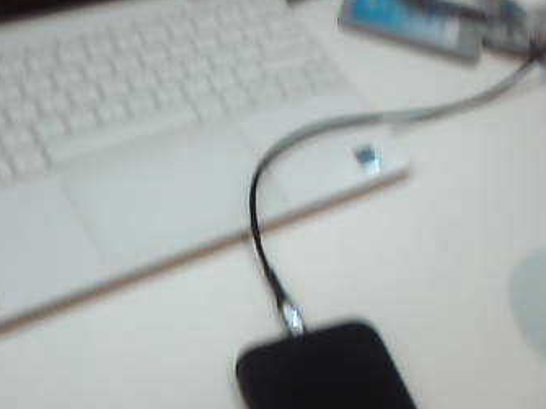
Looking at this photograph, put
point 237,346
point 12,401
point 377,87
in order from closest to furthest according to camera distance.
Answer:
point 12,401, point 237,346, point 377,87

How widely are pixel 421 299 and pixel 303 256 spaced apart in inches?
2.81

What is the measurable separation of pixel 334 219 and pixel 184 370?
0.434 ft

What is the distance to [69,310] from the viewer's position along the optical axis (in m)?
0.384

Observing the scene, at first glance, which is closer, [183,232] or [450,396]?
[450,396]

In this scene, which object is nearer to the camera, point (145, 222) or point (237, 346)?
point (237, 346)

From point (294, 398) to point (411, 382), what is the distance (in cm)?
6.8

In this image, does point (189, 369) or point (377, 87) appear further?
point (377, 87)

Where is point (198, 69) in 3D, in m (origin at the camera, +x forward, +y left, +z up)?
(0.493, 0.049, 0.089)

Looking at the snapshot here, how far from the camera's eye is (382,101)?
1.681 ft

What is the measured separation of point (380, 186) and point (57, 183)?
0.194 meters

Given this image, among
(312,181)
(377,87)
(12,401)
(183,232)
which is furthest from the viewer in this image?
(377,87)

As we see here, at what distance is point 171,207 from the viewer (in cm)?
42.5

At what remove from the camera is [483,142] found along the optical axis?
0.502 metres

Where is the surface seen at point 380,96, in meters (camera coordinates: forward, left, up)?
(0.515, -0.075, 0.075)

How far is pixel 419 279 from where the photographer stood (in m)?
0.427

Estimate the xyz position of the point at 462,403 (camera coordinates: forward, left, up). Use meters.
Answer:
(0.385, -0.100, -0.105)

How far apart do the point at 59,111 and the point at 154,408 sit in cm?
19.5

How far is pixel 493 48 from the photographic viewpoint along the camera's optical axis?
558 mm

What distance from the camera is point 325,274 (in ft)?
1.379

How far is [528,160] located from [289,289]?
7.94 inches

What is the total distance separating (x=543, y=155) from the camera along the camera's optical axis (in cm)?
50.4

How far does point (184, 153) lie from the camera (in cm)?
45.0
